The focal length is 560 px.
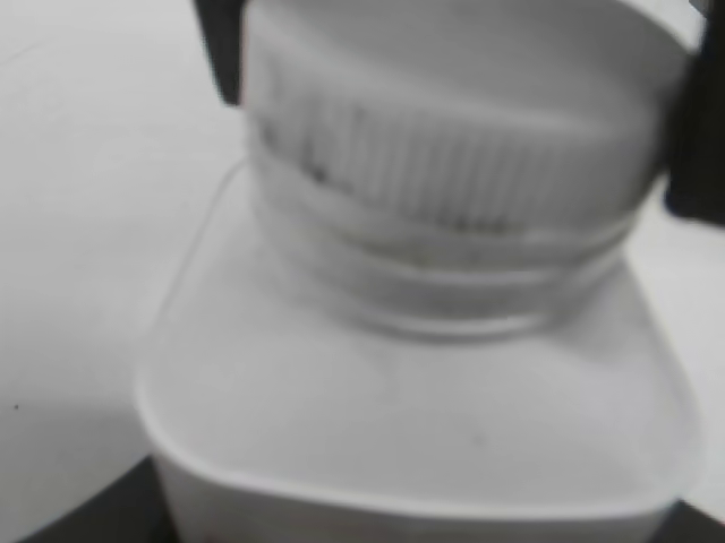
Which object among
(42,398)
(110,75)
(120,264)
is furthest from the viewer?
(110,75)

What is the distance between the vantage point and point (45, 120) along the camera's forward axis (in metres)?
0.25

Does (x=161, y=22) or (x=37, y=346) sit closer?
(x=37, y=346)

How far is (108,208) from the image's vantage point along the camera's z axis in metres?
0.21

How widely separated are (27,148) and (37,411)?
13.1 centimetres

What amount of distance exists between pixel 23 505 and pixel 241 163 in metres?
0.14

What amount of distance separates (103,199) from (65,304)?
5.3 cm

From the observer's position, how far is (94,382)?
6.25 inches

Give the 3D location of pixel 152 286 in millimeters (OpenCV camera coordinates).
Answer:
(-70, 11, 185)

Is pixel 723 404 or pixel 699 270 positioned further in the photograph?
pixel 699 270

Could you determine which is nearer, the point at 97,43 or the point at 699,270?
the point at 699,270

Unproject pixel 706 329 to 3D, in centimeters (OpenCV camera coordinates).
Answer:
(11.3, 2.5, 18.4)

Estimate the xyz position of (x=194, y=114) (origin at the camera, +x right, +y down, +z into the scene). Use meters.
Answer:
(-0.079, -0.065, 0.261)

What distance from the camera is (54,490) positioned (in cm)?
13.7

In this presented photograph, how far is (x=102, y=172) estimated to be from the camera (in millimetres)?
227

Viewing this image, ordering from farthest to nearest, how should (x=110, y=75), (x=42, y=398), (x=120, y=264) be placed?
1. (x=110, y=75)
2. (x=120, y=264)
3. (x=42, y=398)

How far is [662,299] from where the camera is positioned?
193mm

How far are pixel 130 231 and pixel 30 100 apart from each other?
0.368 ft

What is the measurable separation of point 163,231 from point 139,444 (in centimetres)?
8.3

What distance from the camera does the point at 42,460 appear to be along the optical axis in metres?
0.14

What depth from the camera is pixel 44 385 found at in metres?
0.16

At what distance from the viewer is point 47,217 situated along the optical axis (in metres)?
0.21
